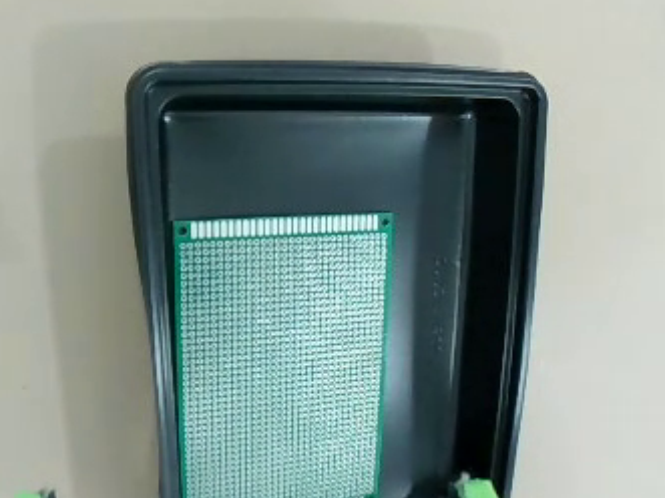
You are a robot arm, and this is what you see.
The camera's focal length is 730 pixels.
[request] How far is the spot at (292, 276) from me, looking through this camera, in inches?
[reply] 9.7 inches
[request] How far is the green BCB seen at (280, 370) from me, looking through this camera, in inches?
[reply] 9.9 inches
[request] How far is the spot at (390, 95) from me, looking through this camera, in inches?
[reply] 8.7 inches
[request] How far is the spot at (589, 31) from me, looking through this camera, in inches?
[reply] 11.2 inches
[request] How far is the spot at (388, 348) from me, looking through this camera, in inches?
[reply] 10.5 inches
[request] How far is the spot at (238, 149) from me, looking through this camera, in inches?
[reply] 9.0 inches
